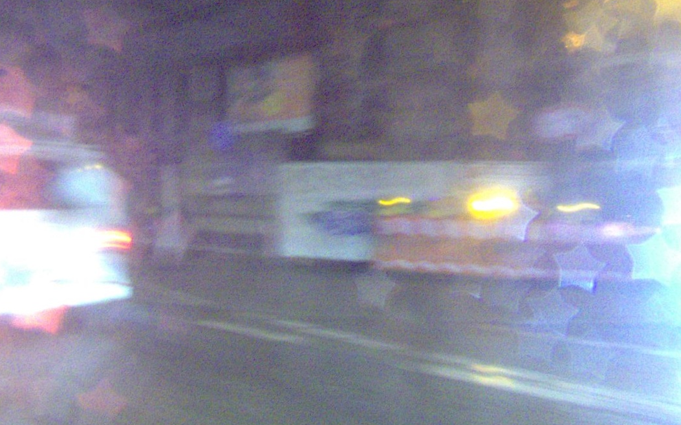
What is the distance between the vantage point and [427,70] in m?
21.3

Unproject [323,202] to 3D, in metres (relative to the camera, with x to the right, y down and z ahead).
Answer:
(-0.32, -0.19, 12.15)

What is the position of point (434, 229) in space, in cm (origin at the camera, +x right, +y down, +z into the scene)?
(158, 27, 1104)

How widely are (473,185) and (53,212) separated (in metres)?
7.11

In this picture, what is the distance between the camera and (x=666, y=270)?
1023cm

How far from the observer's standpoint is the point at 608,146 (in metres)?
11.8

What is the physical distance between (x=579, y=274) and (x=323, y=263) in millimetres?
4582

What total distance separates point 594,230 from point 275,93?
9655 millimetres

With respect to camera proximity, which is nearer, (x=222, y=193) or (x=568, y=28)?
(x=222, y=193)

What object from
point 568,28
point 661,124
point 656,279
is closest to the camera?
point 656,279

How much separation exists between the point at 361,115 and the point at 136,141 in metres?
13.9

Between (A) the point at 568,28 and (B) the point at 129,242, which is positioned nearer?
(B) the point at 129,242

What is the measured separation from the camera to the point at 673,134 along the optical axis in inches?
442

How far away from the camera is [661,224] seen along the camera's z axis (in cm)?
1028

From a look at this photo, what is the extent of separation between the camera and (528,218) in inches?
421

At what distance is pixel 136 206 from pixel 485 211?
6214mm

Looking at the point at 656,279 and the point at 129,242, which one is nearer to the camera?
the point at 129,242

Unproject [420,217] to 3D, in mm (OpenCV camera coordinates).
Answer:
(1353, 82, 11154)

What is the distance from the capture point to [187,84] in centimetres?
2716

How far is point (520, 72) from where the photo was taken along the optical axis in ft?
64.0

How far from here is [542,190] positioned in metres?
10.8

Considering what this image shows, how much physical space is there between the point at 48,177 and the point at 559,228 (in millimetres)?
7820

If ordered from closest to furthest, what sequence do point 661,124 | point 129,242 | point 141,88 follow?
point 129,242
point 661,124
point 141,88
